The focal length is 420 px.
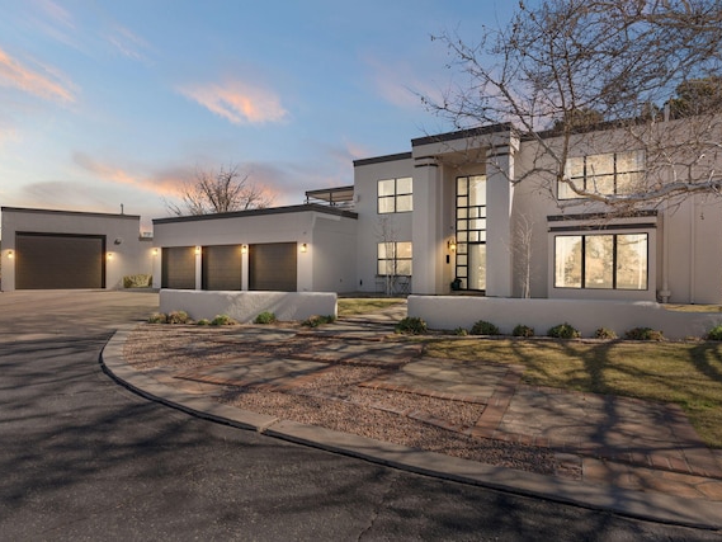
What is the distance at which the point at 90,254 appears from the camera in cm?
3054

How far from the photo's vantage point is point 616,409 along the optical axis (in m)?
5.21

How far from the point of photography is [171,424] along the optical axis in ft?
15.9

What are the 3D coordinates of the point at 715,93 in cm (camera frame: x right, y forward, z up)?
(655, 774, 329)

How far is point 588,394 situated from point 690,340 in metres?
4.86

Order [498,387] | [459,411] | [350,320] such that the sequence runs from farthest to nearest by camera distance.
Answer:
[350,320]
[498,387]
[459,411]

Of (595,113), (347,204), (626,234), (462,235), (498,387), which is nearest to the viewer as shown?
(498,387)

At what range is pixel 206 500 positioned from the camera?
3.20 meters

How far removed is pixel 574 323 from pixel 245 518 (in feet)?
29.7

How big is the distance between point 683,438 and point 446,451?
249 centimetres

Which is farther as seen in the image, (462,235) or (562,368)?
(462,235)

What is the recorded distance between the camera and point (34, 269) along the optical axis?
1133 inches

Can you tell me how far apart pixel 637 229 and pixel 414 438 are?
1564 centimetres

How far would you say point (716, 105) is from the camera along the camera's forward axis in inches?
317

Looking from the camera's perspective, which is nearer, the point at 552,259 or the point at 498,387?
the point at 498,387

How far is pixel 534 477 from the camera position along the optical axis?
351 cm

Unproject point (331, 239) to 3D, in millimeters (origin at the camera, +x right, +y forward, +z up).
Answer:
(-1602, 23028, 1757)

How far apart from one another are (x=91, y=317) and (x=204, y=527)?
14437 millimetres

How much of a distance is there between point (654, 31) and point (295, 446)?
8.03m

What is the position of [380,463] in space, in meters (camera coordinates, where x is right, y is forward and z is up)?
(0.18, 3.89, -1.79)

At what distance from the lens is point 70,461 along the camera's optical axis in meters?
3.84

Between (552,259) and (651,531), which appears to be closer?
(651,531)

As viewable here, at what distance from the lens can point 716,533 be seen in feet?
9.30
